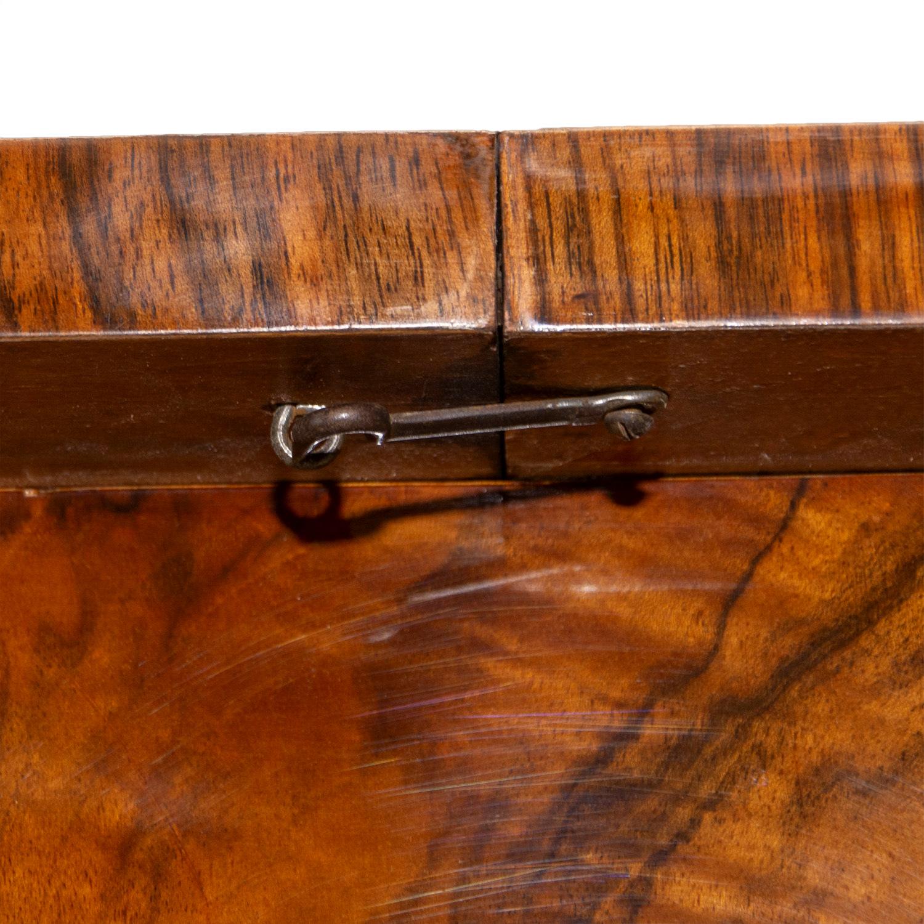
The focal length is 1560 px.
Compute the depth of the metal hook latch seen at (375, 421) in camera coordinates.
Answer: 20.2 cm
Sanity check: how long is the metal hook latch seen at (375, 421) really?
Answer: 5.3 cm
